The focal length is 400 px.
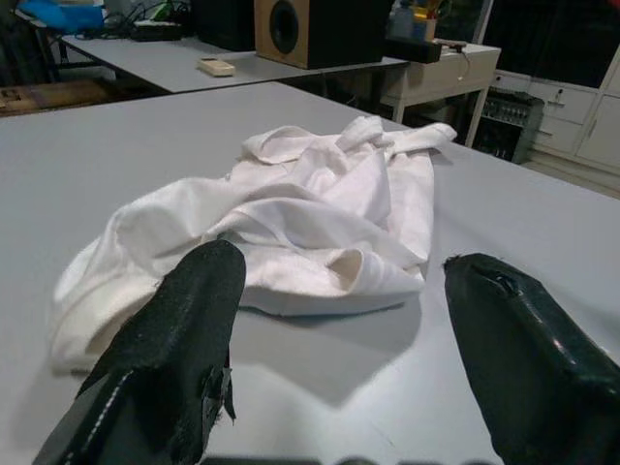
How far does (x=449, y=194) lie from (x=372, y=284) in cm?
24.0

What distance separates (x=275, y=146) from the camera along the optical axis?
1.527 feet

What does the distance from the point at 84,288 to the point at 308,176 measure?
0.751 ft

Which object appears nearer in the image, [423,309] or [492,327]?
[492,327]

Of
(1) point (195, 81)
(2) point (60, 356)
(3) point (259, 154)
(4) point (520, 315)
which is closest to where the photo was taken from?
(4) point (520, 315)

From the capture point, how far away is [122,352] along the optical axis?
0.060 metres

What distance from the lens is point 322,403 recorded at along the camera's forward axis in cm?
21.3

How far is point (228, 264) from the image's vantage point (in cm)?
9.0

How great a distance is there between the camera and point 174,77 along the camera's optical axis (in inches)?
33.74

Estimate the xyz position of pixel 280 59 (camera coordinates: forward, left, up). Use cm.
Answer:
(100.9, 8.5, 44.3)

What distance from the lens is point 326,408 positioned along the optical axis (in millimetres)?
210

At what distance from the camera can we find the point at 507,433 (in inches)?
2.88

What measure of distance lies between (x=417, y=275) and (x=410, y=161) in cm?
23.1

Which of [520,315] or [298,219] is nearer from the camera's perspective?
[520,315]

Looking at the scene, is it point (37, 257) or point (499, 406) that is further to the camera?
point (37, 257)

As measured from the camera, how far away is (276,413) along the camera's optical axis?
0.676 ft

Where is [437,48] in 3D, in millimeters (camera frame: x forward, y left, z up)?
(1084, -342, 507)

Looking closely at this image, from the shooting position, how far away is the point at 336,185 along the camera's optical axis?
0.342 m

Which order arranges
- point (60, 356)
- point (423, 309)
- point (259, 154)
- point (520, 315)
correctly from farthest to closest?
point (259, 154), point (423, 309), point (60, 356), point (520, 315)

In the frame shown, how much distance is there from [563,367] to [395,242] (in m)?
0.219

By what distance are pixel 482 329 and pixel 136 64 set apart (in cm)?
106.0

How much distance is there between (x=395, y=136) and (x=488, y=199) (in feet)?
0.488

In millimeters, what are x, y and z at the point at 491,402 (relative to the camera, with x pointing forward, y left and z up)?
(78, -35, -34)
